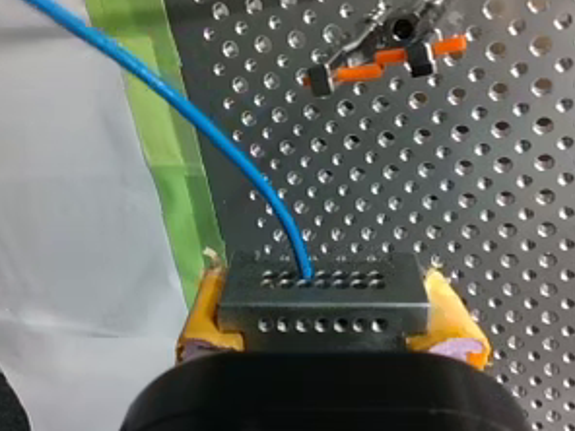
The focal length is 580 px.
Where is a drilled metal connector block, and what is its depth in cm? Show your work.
Position in the image: (348, 309)
Endpoints: (220, 301), (428, 304)
Size in pixels = √((428 - 220)² + (304 - 301)²) = 208 px
Actual size ≈ 3.9 cm
Distance from the camera = focal length · actual size / size in pixels = 580 · 3.9 / 208 = 10.9 cm
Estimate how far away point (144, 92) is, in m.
0.358
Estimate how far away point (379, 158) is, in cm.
33.2
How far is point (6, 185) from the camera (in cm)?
44.9
